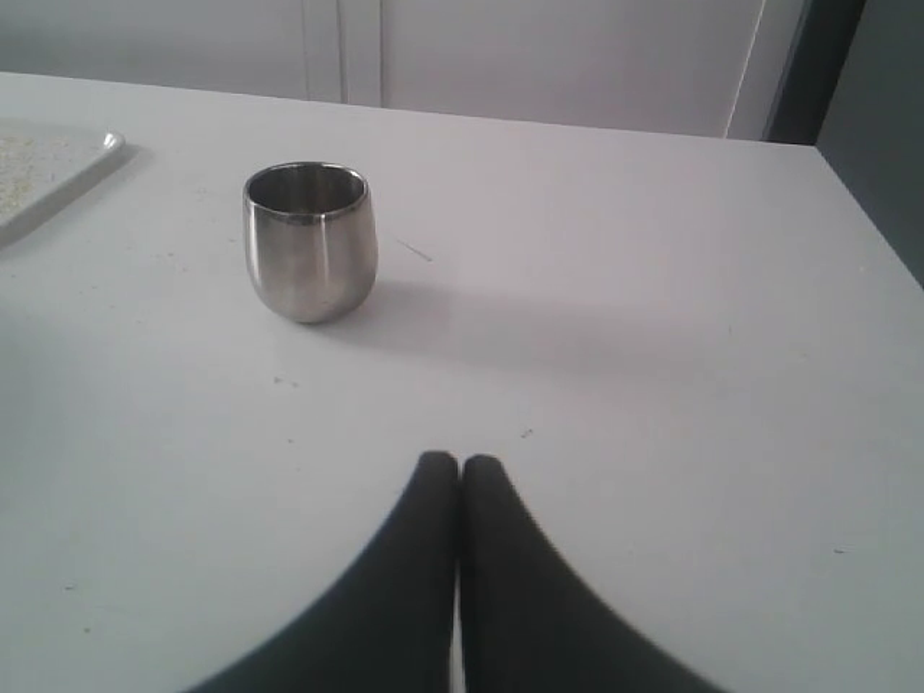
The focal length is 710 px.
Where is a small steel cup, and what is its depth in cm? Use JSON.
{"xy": [311, 243], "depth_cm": 36.9}
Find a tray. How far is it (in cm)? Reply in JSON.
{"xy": [58, 166], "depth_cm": 55.9}
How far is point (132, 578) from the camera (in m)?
0.293
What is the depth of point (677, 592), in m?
0.300
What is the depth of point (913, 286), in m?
0.481
